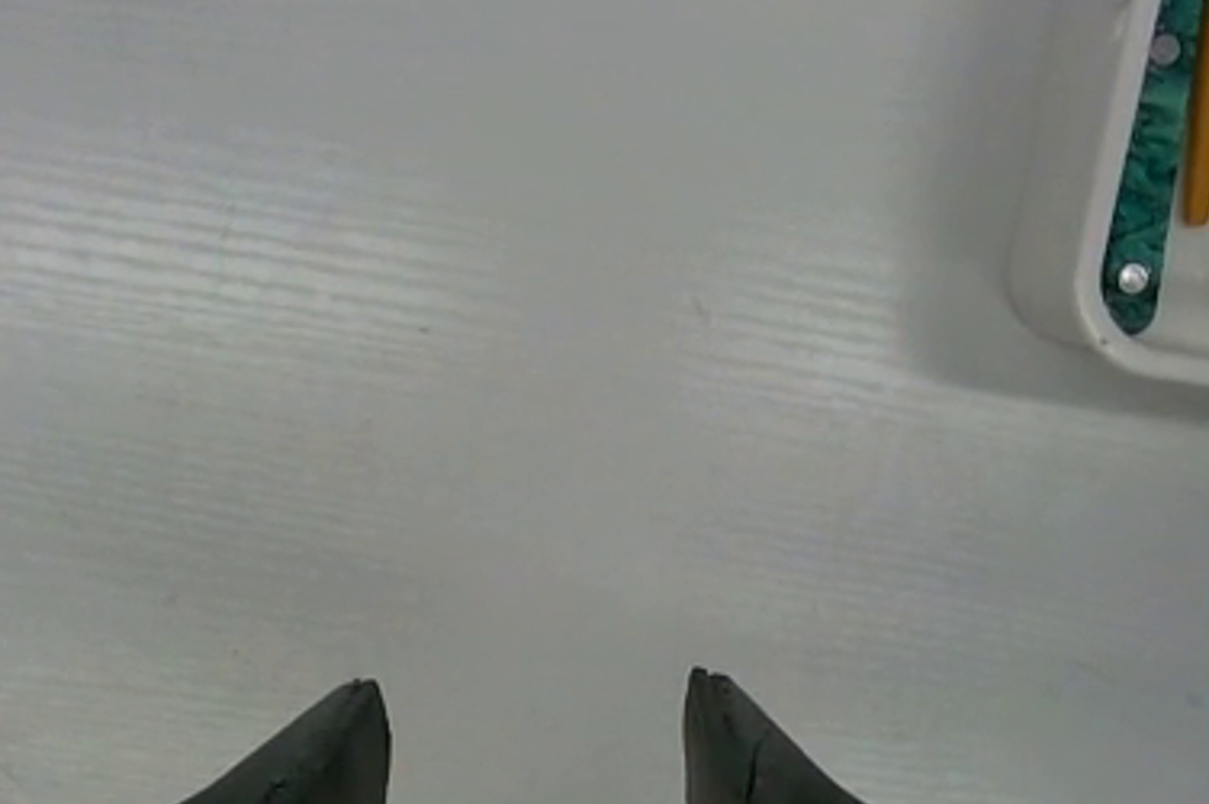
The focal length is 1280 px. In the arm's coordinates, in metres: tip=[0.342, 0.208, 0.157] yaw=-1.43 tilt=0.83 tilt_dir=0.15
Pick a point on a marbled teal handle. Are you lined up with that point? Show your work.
Marbled teal handle: at (1162, 117)
Going straight down, the gripper lands at: (563, 602)
Error right in the image ~ 0.123 m
Error up in the image ~ 0.099 m
Image right, in the arm's axes = (cos(yaw), sin(yaw)) = (cos(-1.43), sin(-1.43)) = (0.140, -0.990)
Image up, in the arm's axes = (-sin(yaw), cos(yaw)) = (0.990, 0.140)
Move = error right * image right + error up * image up = 0.123 * (0.140, -0.990) + 0.099 * (0.990, 0.140) = (0.115, -0.108) m
Target = tip + move = (0.342, 0.208) + (0.115, -0.108) = (0.457, 0.100) m
Length of the move = sqrt(0.115**2 + (-0.108)**2) = 0.158 m
Lined up (within 0.02 m)? 0.158 >= 0.02, so no
